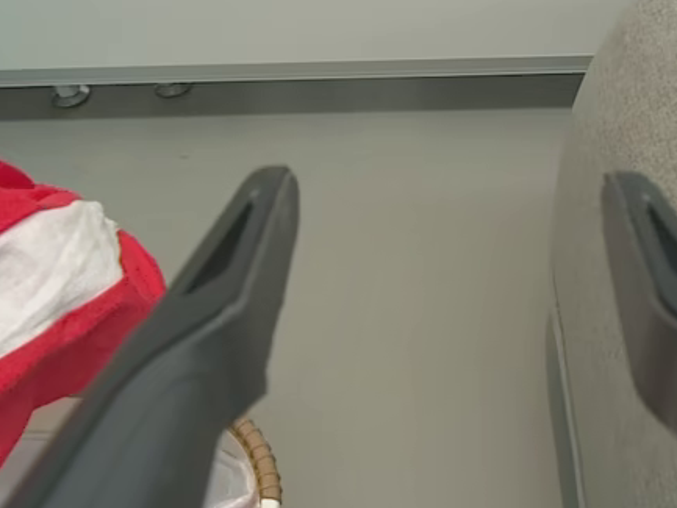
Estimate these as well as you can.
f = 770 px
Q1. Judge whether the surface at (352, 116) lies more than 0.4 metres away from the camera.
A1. yep

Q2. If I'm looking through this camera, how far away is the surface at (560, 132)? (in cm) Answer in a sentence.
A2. Along the camera's viewing axis, the surface at (560, 132) is 72.1 centimetres out.

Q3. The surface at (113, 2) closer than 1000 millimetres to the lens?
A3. yep

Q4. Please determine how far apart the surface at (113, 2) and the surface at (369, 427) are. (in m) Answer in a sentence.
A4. The Euclidean distance from the surface at (113, 2) to the surface at (369, 427) measures 0.426 metres.

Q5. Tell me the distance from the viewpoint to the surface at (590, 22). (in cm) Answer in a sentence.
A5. The depth of the surface at (590, 22) is 64.8 centimetres.

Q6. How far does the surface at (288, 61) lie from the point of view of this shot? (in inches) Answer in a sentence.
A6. The surface at (288, 61) is at a depth of 28.0 inches.

